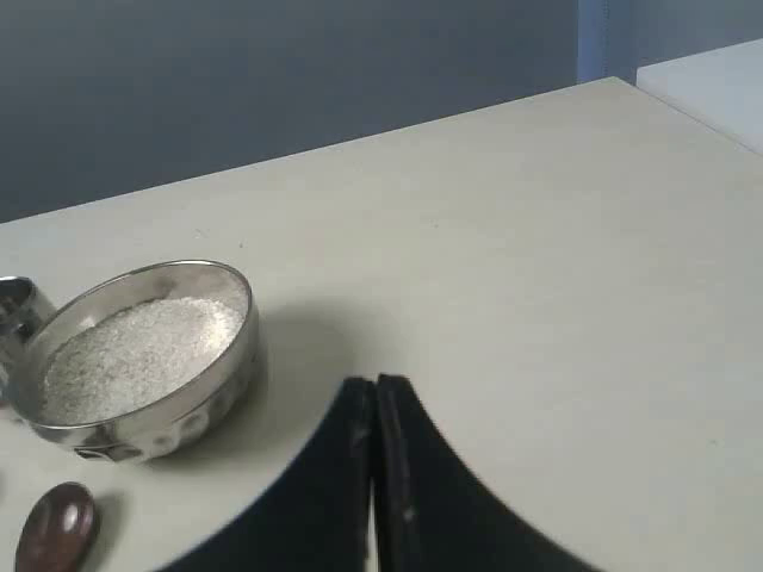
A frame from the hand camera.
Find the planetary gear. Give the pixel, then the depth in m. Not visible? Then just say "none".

none

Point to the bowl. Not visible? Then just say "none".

column 135, row 359

